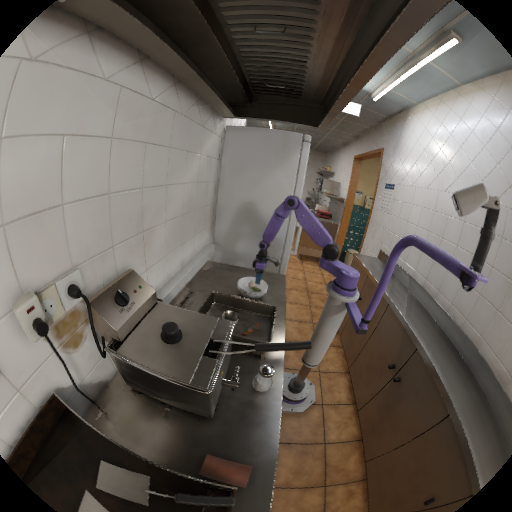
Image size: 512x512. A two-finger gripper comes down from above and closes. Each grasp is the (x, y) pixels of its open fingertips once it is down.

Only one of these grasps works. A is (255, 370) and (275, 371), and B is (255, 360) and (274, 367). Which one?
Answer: A

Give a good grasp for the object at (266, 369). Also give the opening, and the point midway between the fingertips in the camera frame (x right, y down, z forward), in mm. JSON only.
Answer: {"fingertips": [[255, 370], [275, 376]], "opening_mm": 71, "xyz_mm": [32, 389, 563]}

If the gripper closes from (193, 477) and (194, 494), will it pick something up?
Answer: No

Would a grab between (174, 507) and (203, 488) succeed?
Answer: Yes

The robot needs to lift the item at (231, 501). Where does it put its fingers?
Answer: [[188, 490], [188, 507]]

